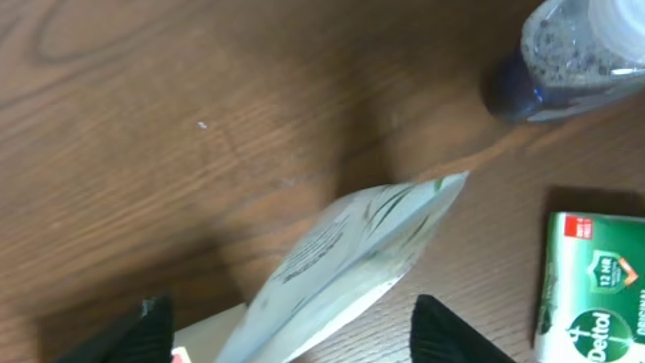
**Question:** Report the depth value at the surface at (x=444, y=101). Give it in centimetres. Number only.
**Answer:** 28.0

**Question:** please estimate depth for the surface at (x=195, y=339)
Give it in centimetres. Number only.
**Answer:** 22.3

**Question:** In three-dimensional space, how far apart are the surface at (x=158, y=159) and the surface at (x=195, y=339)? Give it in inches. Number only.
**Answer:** 5.7

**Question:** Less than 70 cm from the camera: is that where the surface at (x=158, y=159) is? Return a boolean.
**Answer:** true

